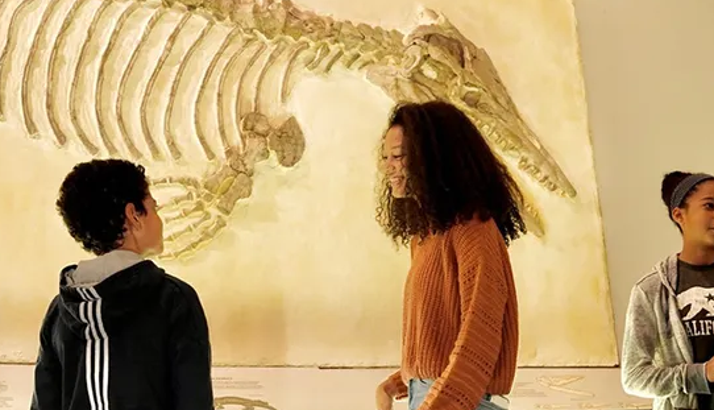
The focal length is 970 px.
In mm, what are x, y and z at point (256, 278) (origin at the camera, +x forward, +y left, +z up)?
(4192, 441, -322)

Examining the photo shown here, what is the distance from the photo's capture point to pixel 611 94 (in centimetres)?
533

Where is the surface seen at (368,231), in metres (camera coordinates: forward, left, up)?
(4.52, -0.05, -0.12)

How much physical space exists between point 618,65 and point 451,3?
99 centimetres

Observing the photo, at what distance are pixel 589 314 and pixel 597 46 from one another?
147cm

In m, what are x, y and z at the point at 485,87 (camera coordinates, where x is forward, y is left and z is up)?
(4.93, -0.64, 0.59)

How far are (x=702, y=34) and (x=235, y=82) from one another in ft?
7.99

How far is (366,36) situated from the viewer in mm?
4728

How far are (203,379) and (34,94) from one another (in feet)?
7.16

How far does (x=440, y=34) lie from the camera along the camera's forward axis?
4.91 metres

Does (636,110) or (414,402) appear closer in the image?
(414,402)

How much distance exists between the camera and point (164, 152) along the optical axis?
4137 mm

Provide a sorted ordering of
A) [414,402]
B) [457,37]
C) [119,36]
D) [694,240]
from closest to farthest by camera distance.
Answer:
[414,402], [694,240], [119,36], [457,37]

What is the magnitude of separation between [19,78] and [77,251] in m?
0.77

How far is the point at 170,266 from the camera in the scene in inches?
158

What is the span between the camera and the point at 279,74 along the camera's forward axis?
14.7 feet

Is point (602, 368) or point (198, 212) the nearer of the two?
point (198, 212)

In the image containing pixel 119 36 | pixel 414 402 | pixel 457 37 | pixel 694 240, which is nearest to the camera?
pixel 414 402

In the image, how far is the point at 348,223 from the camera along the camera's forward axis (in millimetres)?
4477

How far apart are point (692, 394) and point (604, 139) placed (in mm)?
2198

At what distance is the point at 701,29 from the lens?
5127mm

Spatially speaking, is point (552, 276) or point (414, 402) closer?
point (414, 402)

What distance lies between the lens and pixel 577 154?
520 cm
